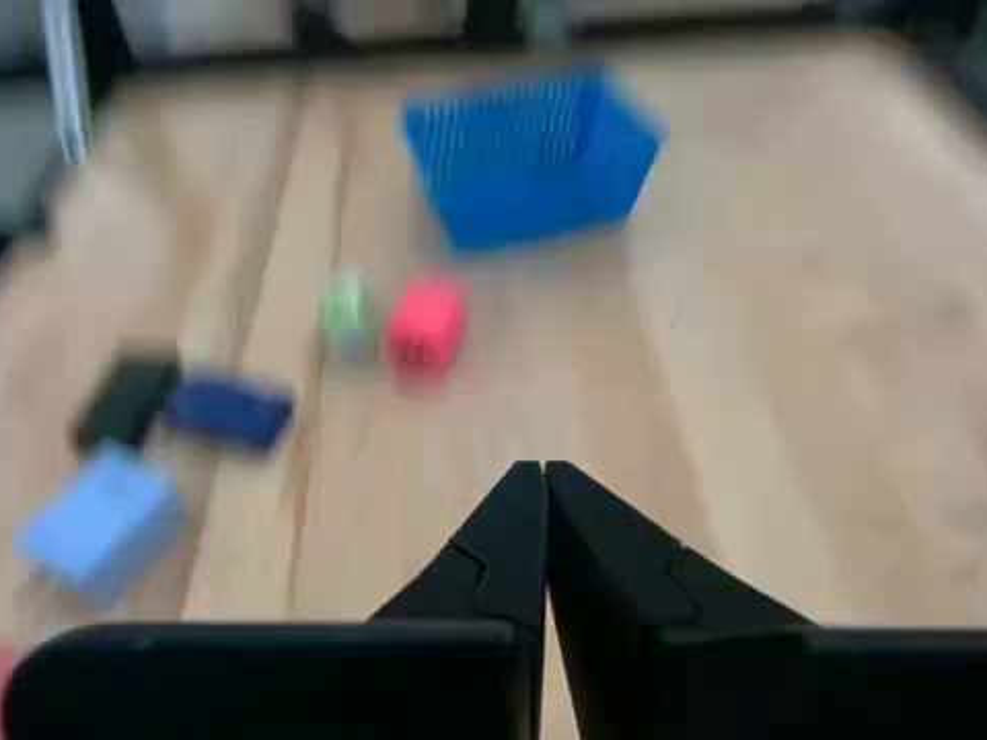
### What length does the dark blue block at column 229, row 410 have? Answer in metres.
Roughly 0.063 metres.

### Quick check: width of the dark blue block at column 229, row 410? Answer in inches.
Approximately 1.3 inches.

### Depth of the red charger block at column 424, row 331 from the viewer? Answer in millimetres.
Roughly 345 millimetres.

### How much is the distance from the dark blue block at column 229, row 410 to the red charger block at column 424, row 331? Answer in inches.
~4.2 inches

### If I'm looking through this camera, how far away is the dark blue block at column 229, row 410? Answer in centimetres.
33.7 centimetres or so.

